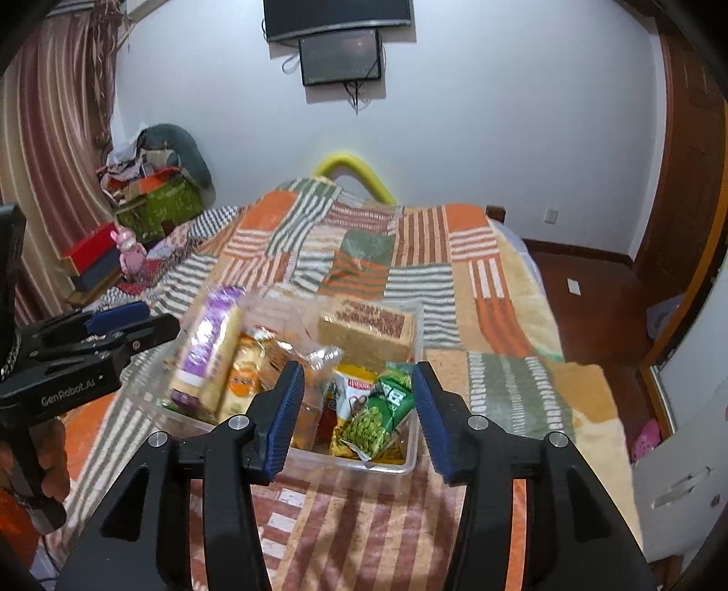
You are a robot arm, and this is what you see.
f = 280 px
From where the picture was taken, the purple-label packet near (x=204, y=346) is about 8 inches away.
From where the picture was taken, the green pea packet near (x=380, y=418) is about 6 inches away.
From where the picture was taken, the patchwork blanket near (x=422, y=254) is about 22 inches away.
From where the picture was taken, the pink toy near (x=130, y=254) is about 33 inches away.
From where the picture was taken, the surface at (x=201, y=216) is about 40 inches away.
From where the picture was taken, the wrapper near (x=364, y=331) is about 8 inches away.
